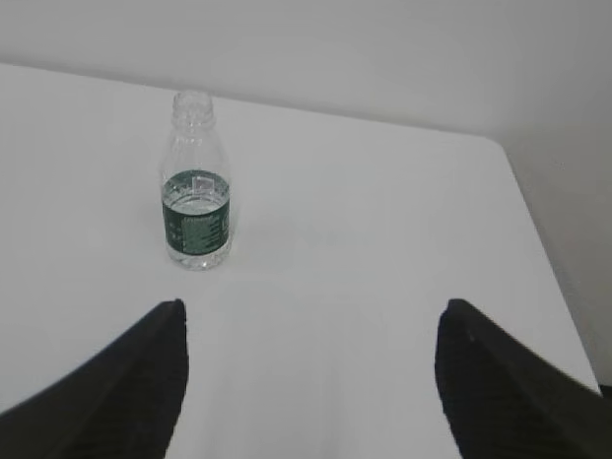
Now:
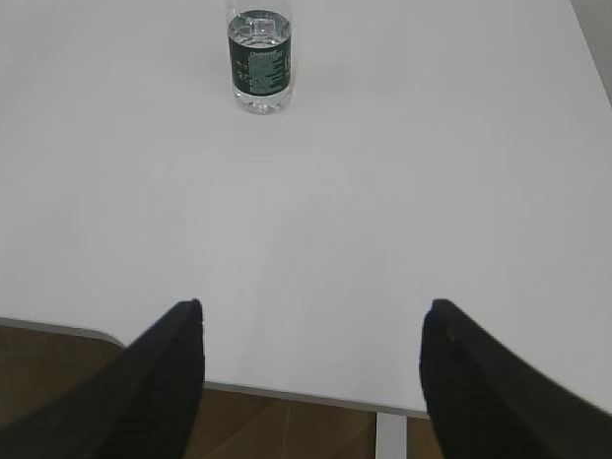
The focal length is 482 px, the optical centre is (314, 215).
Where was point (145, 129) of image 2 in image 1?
[61, 292]
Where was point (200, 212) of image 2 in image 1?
hidden
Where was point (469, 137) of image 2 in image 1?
[414, 298]
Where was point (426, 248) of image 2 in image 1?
[370, 442]
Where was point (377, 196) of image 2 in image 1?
[318, 373]
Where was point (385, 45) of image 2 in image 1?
[329, 192]
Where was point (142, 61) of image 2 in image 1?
[68, 208]
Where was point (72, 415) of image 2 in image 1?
on the gripper
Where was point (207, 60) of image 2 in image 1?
[141, 207]
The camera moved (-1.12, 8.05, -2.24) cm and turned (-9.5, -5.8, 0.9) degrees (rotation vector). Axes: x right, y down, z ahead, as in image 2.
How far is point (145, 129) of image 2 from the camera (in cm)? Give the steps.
Same point in image 1: (61, 292)
Lens distortion: small
Without the rotation = (61, 292) rotated by (9.5, 5.8, -0.9) degrees = (124, 213)
Disparity in y = 213 - 129 = 84 px
Pixels from centre = 213 - 215 = -2 px
Depth = (focal length * move down - pixels from centre * move ahead) / disparity = (482 * 8.05 - (-2) * (-2.24)) / 84 = (3880.1 - 4.48) / 84 = 3875.62 / 84 = 46.1 cm
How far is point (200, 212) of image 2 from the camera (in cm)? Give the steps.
Same point in image 1: hidden, so can't triangulate
Estimated depth: about 41.4 cm
